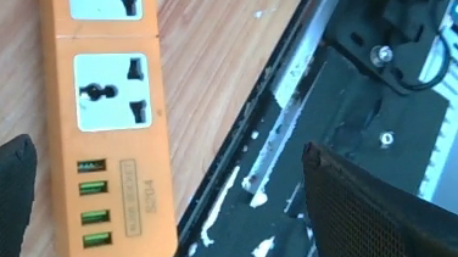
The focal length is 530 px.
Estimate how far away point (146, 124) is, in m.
0.24
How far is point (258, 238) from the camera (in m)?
0.28
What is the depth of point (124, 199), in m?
0.23
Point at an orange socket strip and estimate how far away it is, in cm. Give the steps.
Position in the image: (100, 26)
Opposite edges: (48, 100), (162, 92)
Apparent span = √((162 - 48)² + (100 - 92)²) = 114 px
Physical span ≈ 5.1 cm
Distance = focal length × physical span / apparent span = 530 × 5.1 / 114 = 23.7 cm
